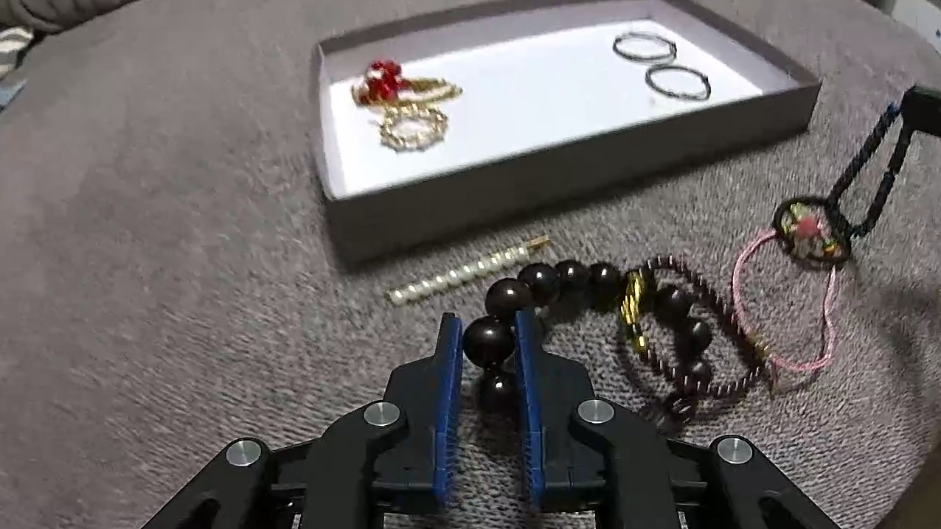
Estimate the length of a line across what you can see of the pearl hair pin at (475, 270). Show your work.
Real span ~ 6.8 cm
Edges: (389, 302), (548, 244)
Apparent span = sqrt((548 - 389)**2 + (302 - 244)**2) = 169 px
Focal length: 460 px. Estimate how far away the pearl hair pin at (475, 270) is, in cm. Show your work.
Depth = focal length * real span / apparent span = 460 * 6.8 / 169 = 18.5 cm
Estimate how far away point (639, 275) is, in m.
0.16
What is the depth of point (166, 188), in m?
0.23
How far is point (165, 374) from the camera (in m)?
0.13
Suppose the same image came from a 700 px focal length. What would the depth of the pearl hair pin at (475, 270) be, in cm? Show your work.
Depth = focal length * real span / apparent span = 700 * 6.8 / 169 = 28.2 cm
